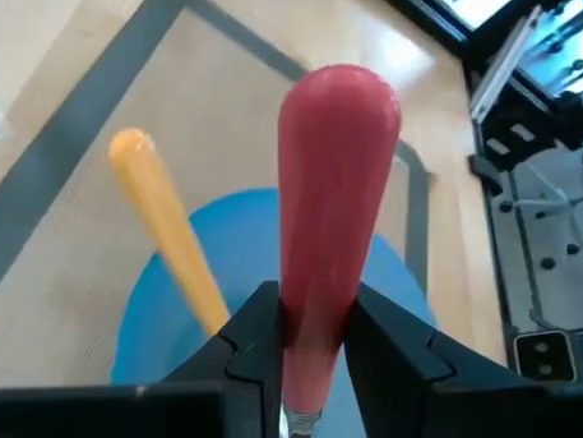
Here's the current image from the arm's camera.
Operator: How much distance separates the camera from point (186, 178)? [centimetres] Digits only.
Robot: 26
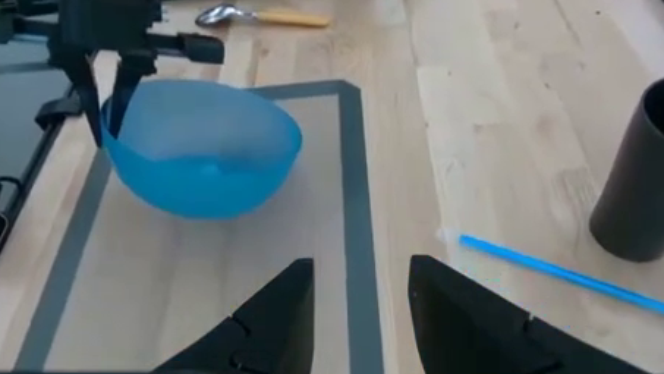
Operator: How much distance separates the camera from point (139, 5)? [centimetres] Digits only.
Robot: 34
